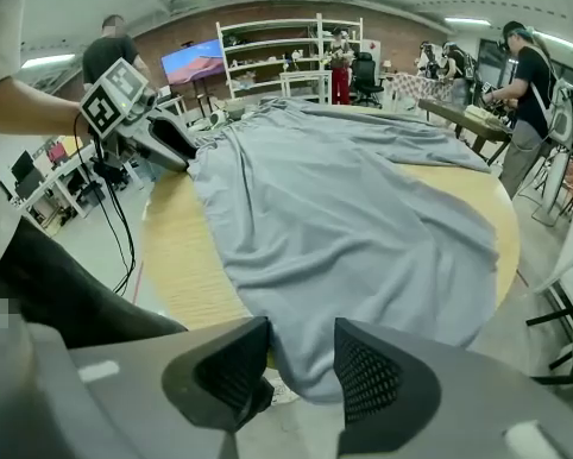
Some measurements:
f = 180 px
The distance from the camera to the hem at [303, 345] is 9 centimeters.
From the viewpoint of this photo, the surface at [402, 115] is 33 centimeters away.
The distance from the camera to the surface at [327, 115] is 37 centimeters.
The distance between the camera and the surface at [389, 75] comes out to 347 centimeters.
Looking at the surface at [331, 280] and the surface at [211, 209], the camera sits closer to the surface at [331, 280].
